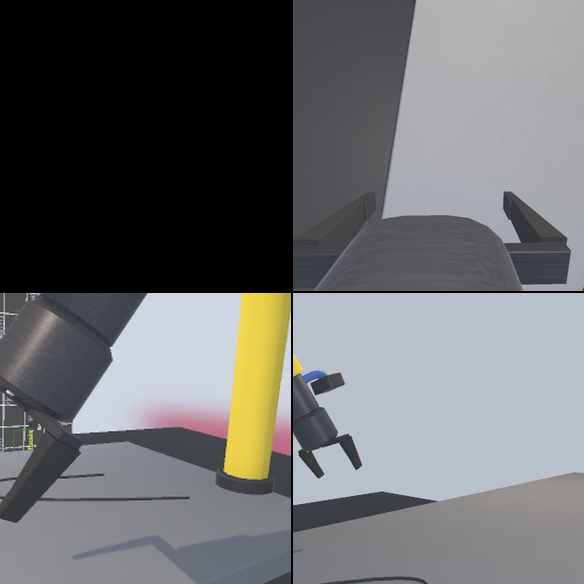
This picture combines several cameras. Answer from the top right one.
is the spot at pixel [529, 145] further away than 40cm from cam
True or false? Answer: false
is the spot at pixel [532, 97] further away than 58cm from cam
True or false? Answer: false
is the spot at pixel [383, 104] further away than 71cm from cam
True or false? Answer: true
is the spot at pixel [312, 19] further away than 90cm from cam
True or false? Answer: true
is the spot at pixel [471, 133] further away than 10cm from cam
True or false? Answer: true
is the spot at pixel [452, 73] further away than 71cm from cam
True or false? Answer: false
